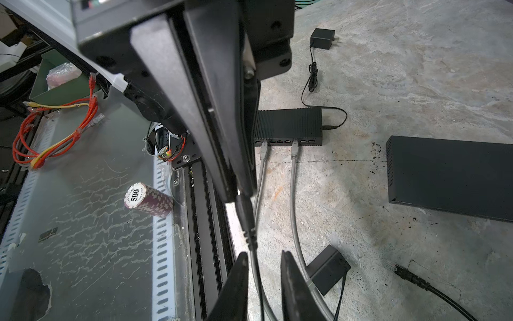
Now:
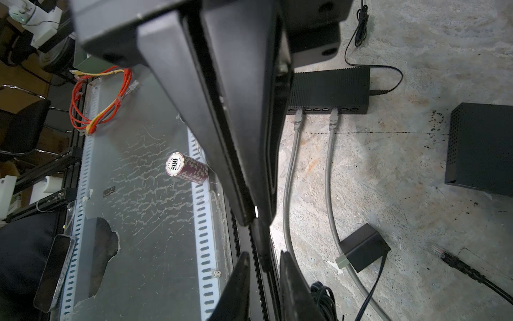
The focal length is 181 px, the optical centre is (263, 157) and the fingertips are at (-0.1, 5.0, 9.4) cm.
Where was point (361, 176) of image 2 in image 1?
[321, 200]
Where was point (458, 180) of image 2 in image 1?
[397, 197]
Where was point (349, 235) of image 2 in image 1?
[314, 259]
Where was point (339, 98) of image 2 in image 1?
[299, 131]
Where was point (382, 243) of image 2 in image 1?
[342, 261]
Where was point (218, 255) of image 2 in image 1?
[178, 298]
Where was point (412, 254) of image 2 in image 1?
[371, 272]
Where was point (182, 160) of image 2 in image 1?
[145, 191]
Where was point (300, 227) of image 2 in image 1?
[267, 256]
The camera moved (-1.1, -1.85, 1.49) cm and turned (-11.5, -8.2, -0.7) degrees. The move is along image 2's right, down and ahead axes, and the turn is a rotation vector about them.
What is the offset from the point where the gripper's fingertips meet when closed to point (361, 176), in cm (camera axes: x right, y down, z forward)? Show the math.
Match in image 1: (321, 200)
Lens distortion: small
Corrected for the turn = (321, 200) rotated by (11.5, 8.2, 0.7) degrees = (349, 165)
Parallax in x = 349 - 361 = -12 px
Pixels from centre = 349 - 263 = 86 px
Depth = (focal length * move right - pixels from centre * move ahead) / parallax = (181 * (-1.1) - 86 * 1.49) / (-12) = (-199.1 - 128.14) / (-12) = -327.24 / (-12) = 27.3 cm
Right of the camera: about 14.7 cm
Down from the camera: about 2.6 cm
Offset = (right, down, depth) - fingertips = (14.7, 2.6, 27.3) - (-0.1, 5.0, 9.4) = (14.8, -2.4, 17.9) cm
Between the fingers? no
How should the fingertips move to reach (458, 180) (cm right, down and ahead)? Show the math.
Match in image 1: (397, 197)
Lens distortion: small
Corrected for the turn = (397, 197) rotated by (11.5, 8.2, 0.7) degrees = (437, 165)
Parallax in x = 437 - 458 = -21 px
Pixels from centre = 437 - 263 = 174 px
Depth = (focal length * move right - pixels from centre * move ahead) / parallax = (181 * (-1.1) - 174 * 1.49) / (-21) = (-199.1 - 259.26) / (-21) = -458.36 / (-21) = 21.8 cm
Right of the camera: about 23.5 cm
Down from the camera: about 2.6 cm
Offset = (right, down, depth) - fingertips = (23.5, 2.6, 21.8) - (-0.1, 5.0, 9.4) = (23.6, -2.4, 12.4) cm
Between the fingers? no
